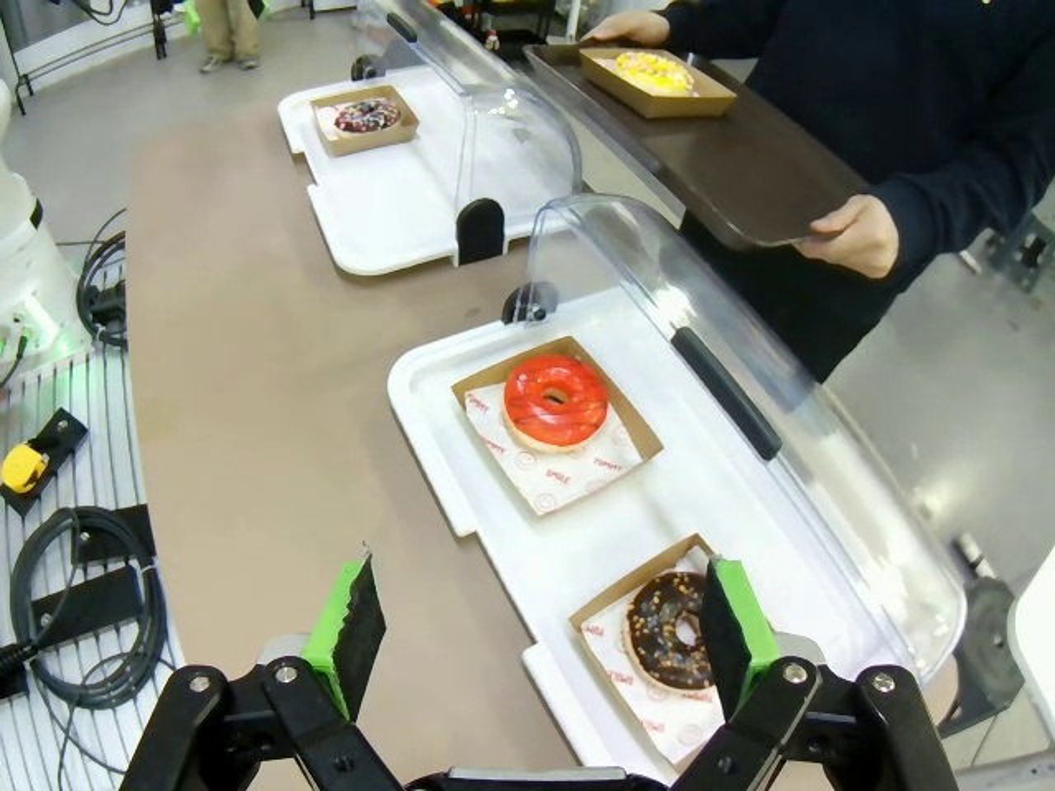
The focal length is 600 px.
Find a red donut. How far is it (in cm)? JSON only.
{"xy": [554, 394], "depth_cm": 50.9}
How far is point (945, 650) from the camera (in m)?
0.31
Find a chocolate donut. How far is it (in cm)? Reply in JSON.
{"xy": [668, 600], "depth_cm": 41.6}
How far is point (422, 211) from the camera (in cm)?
67.4
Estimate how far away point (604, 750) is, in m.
0.36
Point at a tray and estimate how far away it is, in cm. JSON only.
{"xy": [749, 173], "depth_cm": 51.5}
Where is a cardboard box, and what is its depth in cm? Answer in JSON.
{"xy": [342, 144], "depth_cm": 71.2}
